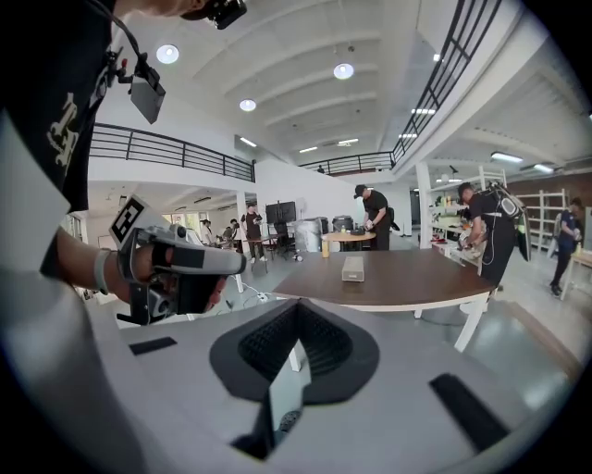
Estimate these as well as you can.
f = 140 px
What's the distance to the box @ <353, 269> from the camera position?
72.9 cm

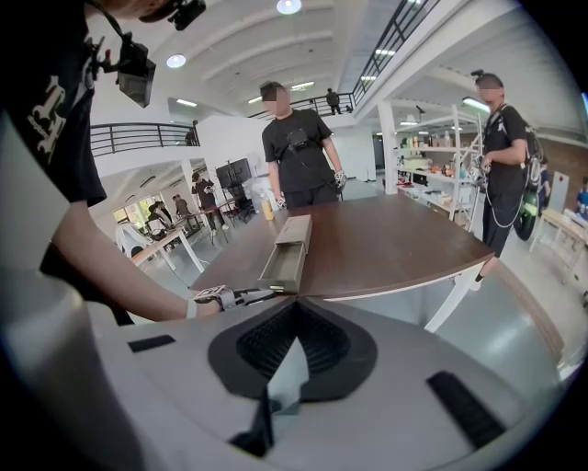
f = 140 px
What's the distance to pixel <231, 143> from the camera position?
374.4 cm

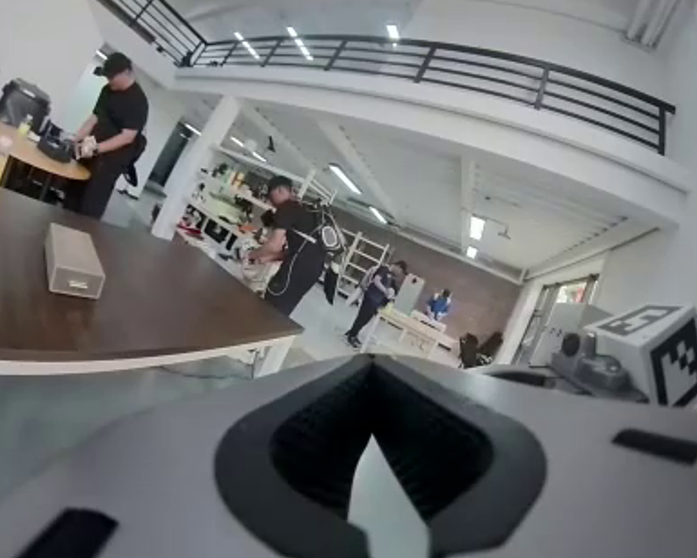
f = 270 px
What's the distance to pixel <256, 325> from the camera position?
93.0 cm

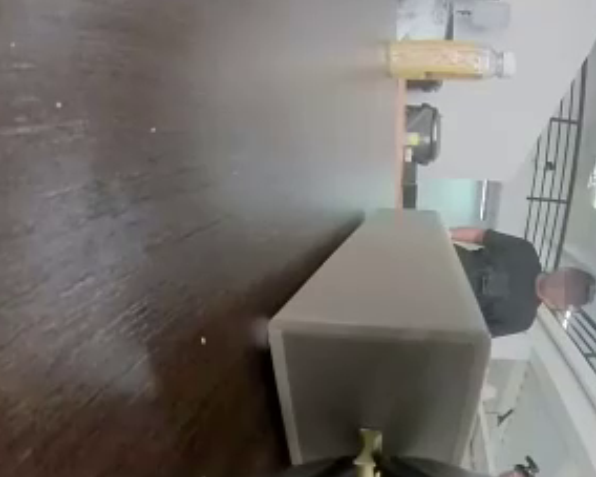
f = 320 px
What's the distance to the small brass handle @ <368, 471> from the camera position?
8.8 cm

